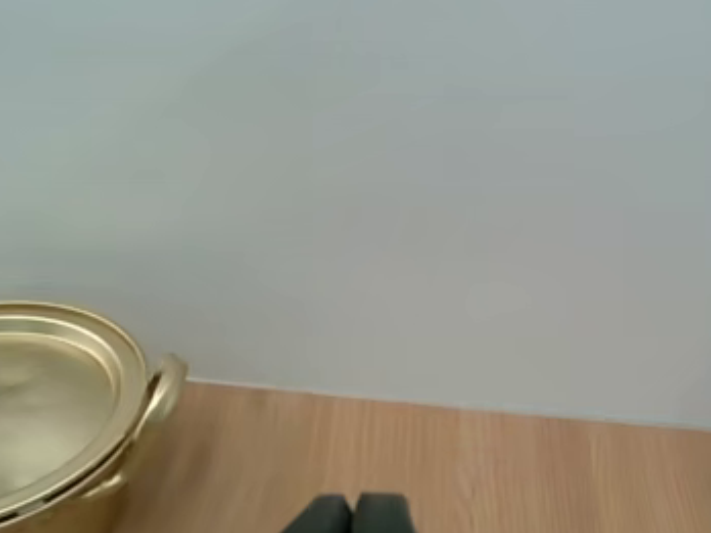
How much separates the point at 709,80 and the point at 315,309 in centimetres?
25.7

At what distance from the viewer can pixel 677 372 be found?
0.474 metres

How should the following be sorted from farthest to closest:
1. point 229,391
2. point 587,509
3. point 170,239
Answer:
1. point 229,391
2. point 170,239
3. point 587,509

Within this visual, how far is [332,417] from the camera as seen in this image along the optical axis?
0.500 metres

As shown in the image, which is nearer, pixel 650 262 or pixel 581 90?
pixel 581 90

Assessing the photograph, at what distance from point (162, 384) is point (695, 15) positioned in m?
0.308

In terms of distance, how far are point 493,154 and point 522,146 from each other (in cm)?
1.6

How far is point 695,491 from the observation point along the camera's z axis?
44.5cm

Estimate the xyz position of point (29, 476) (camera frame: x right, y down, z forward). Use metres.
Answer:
(-0.142, 0.093, 0.359)

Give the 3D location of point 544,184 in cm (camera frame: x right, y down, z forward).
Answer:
(10.3, -4.4, 42.5)

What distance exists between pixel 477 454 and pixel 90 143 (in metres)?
0.282

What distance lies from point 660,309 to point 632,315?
0.017m

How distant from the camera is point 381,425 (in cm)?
49.4

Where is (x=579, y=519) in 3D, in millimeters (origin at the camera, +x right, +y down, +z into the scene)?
(125, 143, 427)

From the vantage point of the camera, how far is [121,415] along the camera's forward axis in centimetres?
38.9

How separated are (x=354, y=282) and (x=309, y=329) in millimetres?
47

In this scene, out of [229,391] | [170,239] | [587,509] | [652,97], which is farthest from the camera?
[229,391]

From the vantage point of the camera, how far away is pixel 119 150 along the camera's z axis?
0.452 meters

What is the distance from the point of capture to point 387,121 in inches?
16.55

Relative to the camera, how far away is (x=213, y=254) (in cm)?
47.9

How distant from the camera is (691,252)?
43.2cm

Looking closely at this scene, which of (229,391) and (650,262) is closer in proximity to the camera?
(650,262)
